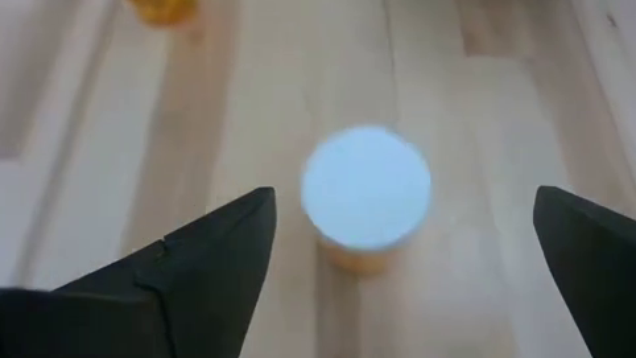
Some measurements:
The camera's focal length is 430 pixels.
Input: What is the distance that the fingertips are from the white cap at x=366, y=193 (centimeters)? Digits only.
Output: 4.9
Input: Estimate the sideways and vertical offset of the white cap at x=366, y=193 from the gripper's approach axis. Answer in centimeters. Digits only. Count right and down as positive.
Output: [-1.0, 2.1]
